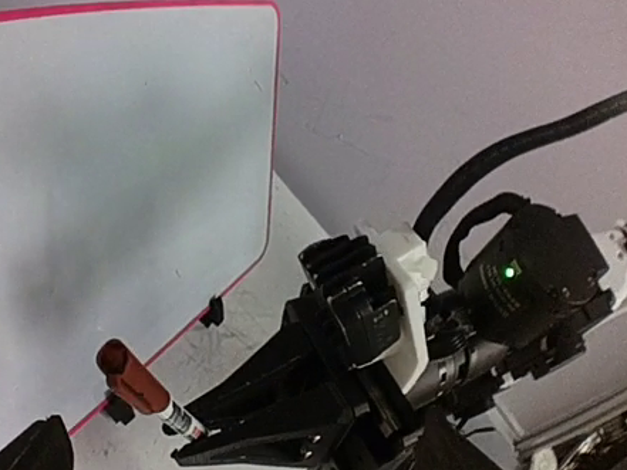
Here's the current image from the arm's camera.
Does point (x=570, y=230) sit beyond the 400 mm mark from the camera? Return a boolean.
False
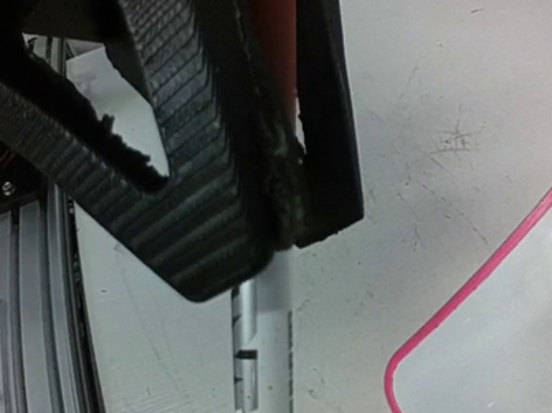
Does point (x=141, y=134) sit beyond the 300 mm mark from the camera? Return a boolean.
True
